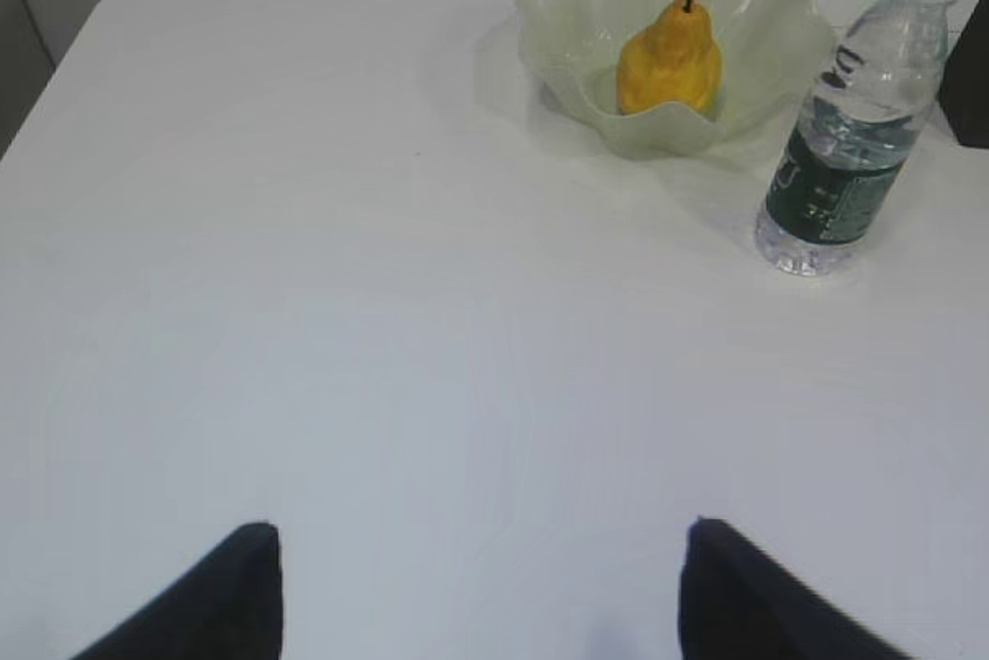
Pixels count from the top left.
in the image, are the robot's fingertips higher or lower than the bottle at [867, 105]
lower
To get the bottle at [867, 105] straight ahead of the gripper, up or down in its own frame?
up
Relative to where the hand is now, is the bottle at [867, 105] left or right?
right
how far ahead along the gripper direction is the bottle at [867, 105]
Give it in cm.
31.7 centimetres
